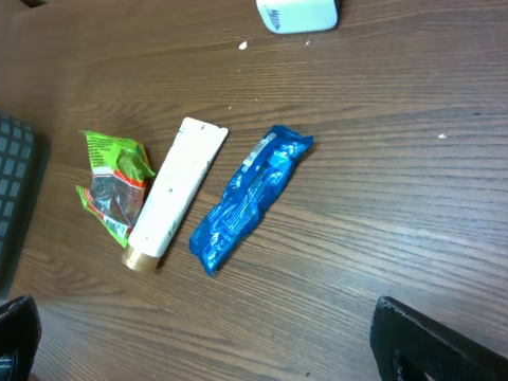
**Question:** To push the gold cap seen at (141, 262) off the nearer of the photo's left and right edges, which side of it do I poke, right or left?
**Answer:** Right

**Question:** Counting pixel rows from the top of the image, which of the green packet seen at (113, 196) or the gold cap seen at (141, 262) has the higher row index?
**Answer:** The gold cap

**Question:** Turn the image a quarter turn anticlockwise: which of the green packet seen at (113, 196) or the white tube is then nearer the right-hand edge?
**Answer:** The green packet

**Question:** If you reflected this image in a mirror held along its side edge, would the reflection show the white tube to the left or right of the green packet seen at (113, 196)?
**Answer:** Left

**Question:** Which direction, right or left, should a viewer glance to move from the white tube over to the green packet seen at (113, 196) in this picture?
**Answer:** Left

